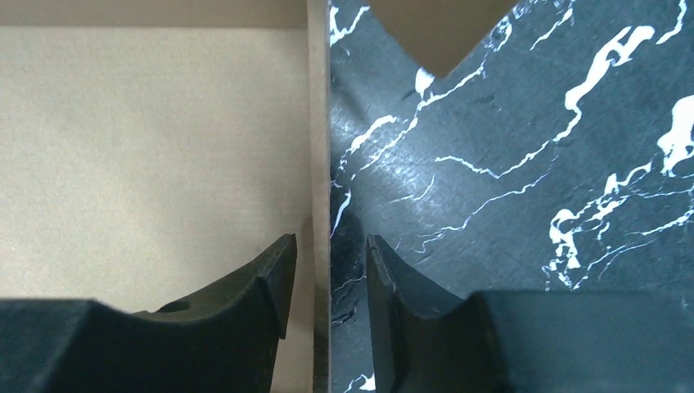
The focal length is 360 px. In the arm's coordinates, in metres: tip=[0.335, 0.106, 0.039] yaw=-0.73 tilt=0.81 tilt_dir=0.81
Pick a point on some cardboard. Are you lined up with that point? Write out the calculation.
Cardboard: pixel (439, 28)
Spot straight below the gripper: (329, 236)
Offset right in the image ~ 0.052 m
Offset up in the image ~ 0.096 m
Image right, in the arm's axes = (cos(yaw), sin(yaw)) = (cos(-0.73), sin(-0.73)) = (0.745, -0.667)
Image up, in the arm's axes = (-sin(yaw), cos(yaw)) = (0.667, 0.745)
Move = offset right * image right + offset up * image up = 0.052 * (0.745, -0.667) + 0.096 * (0.667, 0.745) = (0.103, 0.037) m
Goal = tip + move = (0.335, 0.106) + (0.103, 0.037) = (0.438, 0.143) m
Distance to move = sqrt(0.103**2 + 0.037**2) = 0.109 m
Lined up (within 0.02 m)? 0.109 >= 0.02, so no
